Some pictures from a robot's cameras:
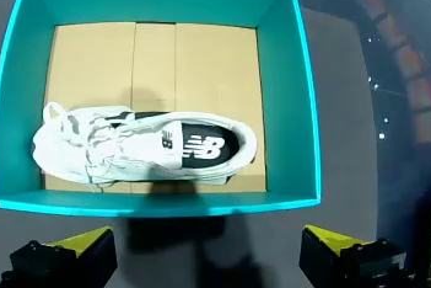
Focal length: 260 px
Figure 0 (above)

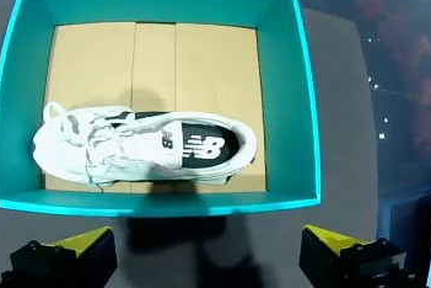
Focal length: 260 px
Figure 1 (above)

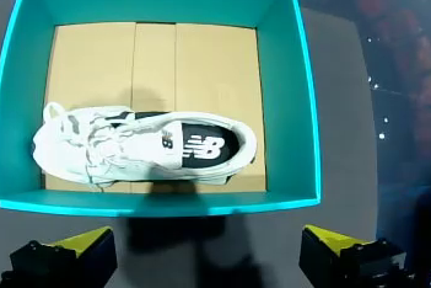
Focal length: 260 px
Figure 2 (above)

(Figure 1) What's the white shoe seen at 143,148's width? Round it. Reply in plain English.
Edge to edge, the white shoe seen at 143,148 spans 3 inches.
